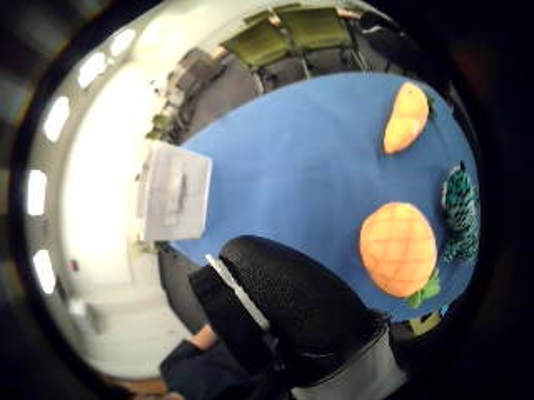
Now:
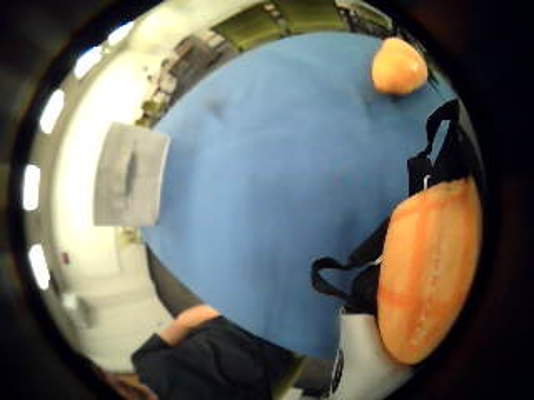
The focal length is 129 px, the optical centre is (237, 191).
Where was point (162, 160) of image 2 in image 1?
[207, 181]
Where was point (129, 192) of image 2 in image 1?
[181, 209]
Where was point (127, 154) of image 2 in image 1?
[179, 175]
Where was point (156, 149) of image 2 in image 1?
[201, 171]
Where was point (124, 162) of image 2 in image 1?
[177, 183]
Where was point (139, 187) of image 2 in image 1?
[189, 205]
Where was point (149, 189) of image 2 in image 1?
[197, 206]
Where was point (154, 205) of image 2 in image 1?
[201, 220]
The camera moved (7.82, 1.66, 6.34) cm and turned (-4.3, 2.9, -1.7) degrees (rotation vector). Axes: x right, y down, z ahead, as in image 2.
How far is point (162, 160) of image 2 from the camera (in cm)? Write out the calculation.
Same point in image 1: (207, 181)
Lens distortion: too large to triangulate
Depth by eye ~ 27.4 cm
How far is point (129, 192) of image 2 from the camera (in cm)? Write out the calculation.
Same point in image 1: (181, 209)
Lens distortion: too large to triangulate
Depth by eye ~ 22.0 cm
